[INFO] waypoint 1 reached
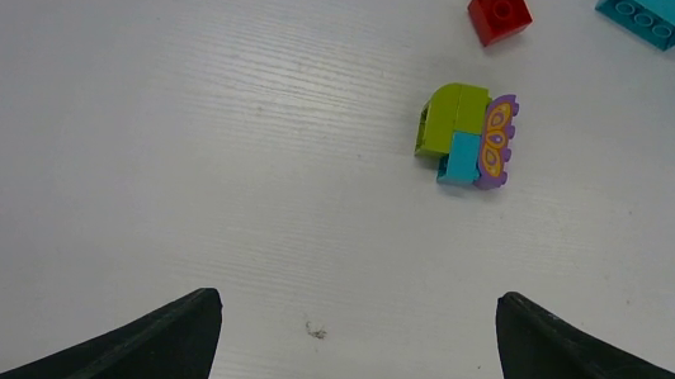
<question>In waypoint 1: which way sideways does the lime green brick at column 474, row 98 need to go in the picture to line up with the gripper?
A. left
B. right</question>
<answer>A</answer>
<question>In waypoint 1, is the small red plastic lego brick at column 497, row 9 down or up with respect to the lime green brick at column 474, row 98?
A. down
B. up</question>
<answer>B</answer>
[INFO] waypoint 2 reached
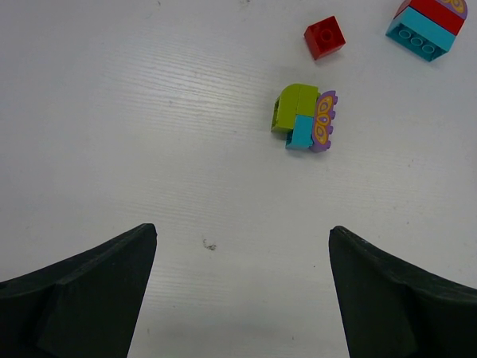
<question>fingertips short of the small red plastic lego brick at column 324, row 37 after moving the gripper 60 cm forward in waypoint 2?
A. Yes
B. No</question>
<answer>B</answer>
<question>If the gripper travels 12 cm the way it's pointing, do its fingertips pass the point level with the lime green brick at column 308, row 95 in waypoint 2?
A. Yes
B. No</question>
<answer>B</answer>
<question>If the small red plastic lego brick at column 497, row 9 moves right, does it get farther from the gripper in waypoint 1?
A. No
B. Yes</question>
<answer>B</answer>
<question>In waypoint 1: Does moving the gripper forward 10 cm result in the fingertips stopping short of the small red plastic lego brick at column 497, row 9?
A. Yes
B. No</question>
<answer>A</answer>
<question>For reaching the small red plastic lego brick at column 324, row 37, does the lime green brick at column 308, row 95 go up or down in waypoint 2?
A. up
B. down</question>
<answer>A</answer>
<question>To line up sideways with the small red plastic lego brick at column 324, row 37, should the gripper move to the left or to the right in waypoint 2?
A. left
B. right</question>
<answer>B</answer>
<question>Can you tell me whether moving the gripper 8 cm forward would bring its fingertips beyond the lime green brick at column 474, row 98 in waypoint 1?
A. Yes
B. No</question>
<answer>B</answer>
